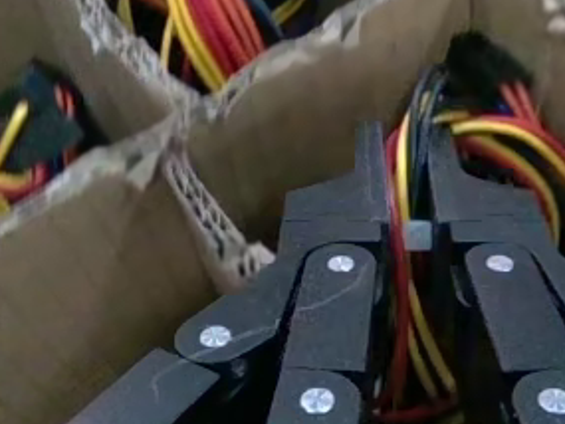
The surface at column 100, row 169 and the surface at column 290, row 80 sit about 0.041 metres from each other.
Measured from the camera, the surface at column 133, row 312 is 0.196 metres away.
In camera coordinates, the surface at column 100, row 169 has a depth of 0.164 metres.
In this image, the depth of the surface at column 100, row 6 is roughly 0.189 metres.
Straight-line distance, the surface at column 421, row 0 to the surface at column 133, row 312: 0.093 metres.
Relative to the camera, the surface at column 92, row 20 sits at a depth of 0.188 metres.
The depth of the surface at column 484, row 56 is 0.195 metres.
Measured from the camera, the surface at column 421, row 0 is 0.183 metres away.
